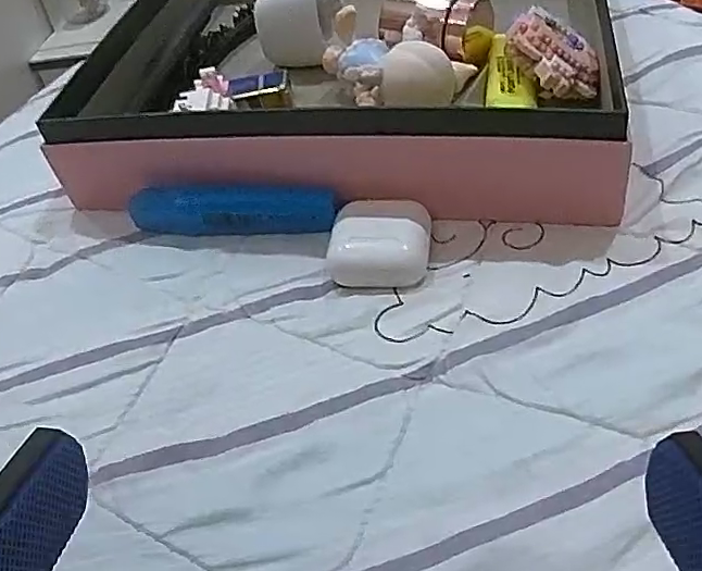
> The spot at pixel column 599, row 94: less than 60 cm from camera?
Yes.
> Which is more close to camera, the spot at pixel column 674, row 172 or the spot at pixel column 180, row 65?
The spot at pixel column 674, row 172.
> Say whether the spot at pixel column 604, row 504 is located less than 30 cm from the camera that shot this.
Yes.
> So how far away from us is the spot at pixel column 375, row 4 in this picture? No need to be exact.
About 43 cm.
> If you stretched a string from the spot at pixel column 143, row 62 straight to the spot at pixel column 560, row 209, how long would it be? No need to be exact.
About 27 cm.
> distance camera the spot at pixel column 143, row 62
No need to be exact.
About 40 cm.
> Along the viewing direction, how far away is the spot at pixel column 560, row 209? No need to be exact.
About 28 cm.
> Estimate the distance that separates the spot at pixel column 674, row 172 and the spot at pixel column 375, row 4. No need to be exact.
About 24 cm.
